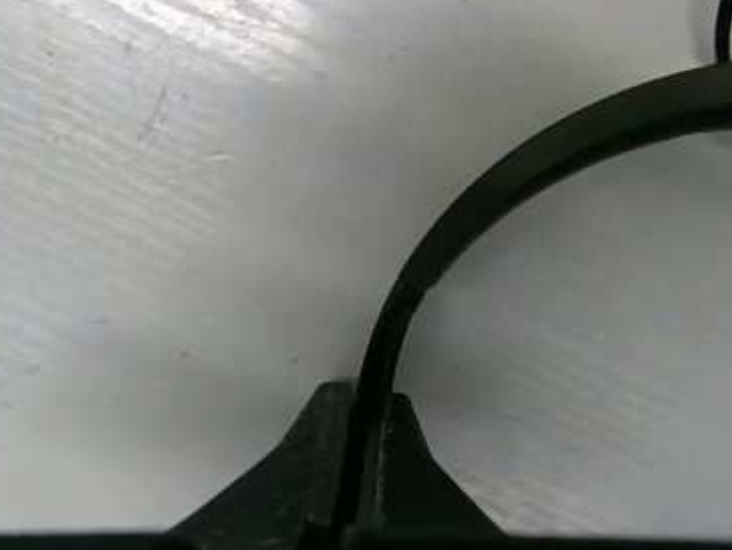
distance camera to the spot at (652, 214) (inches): 5.7
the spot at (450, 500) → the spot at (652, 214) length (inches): 3.1
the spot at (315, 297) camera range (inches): 5.8
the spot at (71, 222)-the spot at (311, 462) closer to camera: spot at (311, 462)
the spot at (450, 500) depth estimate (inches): 3.5
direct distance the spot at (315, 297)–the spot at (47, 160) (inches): 2.1
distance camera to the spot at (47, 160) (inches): 5.5
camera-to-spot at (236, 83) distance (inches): 5.5
